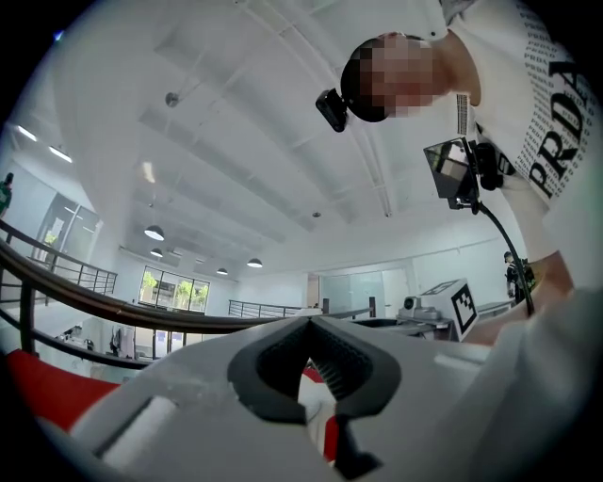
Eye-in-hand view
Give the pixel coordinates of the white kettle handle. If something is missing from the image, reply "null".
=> null
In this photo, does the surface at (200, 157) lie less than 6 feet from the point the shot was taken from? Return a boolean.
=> false
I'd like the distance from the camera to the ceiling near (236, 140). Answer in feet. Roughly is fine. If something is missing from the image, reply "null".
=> 8 feet
